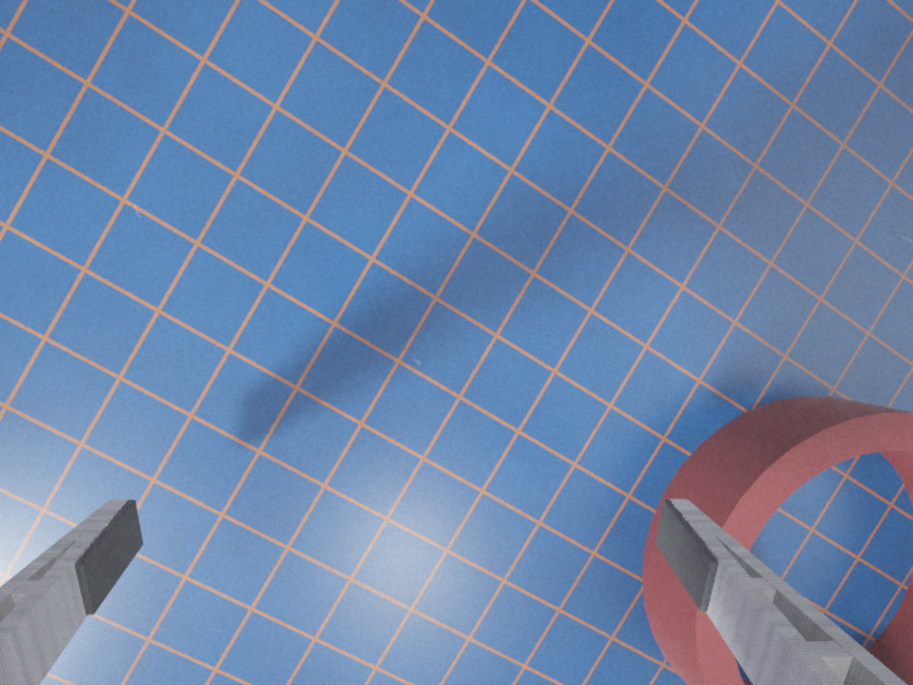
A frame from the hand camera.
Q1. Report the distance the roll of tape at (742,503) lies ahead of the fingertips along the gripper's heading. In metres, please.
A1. 0.012 m

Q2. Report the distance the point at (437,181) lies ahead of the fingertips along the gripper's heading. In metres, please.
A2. 0.045 m

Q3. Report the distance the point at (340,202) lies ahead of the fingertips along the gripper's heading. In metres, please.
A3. 0.042 m

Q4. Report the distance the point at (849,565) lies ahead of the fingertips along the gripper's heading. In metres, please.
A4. 0.034 m

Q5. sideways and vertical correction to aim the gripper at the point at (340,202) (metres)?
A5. left: 0.014 m, then up: 0.059 m

